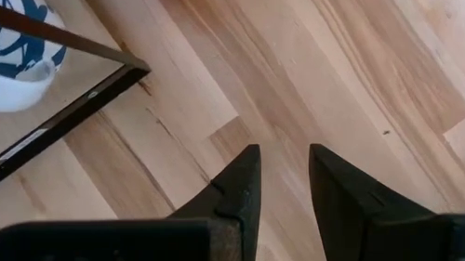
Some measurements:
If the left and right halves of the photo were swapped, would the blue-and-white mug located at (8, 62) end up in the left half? no
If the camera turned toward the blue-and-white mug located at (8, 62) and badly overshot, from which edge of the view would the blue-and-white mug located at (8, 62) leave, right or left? right
